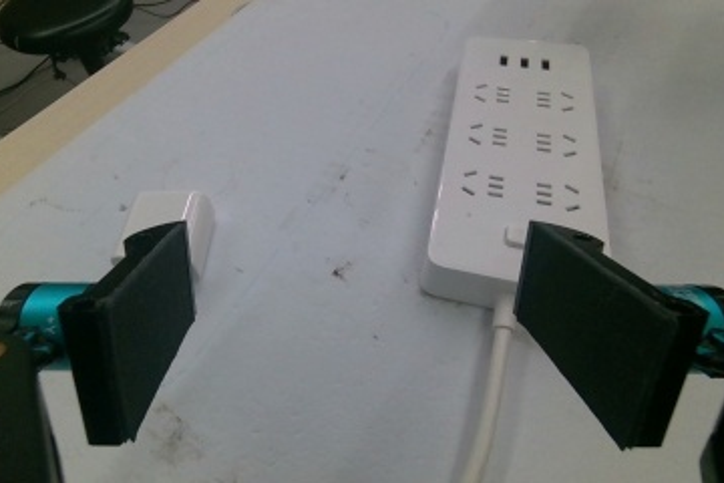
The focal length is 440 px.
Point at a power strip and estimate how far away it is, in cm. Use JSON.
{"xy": [521, 176], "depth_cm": 24.5}
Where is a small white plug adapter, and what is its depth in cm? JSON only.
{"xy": [159, 206], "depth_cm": 26.0}
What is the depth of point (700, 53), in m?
0.35
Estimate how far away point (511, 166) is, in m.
0.25
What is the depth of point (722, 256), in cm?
23.9
